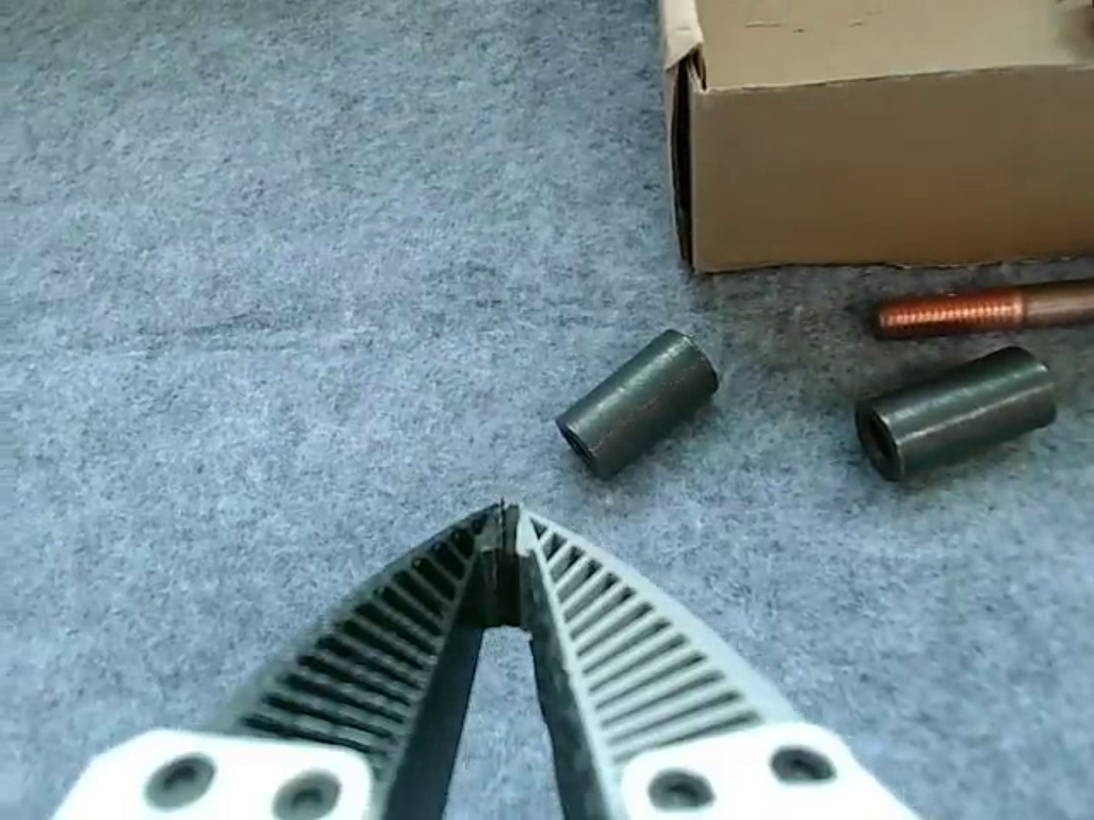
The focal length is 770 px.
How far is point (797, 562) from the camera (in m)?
0.159
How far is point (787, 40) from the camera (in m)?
0.213
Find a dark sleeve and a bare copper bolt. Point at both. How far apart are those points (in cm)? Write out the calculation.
Dark sleeve: pixel (640, 404), depth ≈ 16.4 cm
Bare copper bolt: pixel (983, 310), depth ≈ 16.7 cm
Difference in the image plane ≈ 7.7 cm
Depth difference = 16.7 − 16.4 = 0.3 cm
Straight-line distance = √(difference in the image plane² + depth difference²) = √(7.7² + 0.3²) = 7.7 cm
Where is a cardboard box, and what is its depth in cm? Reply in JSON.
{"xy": [855, 154], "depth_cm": 14.6}
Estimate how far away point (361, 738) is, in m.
0.081
